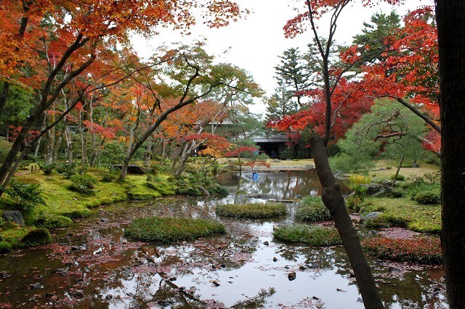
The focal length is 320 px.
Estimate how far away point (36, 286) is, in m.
5.105
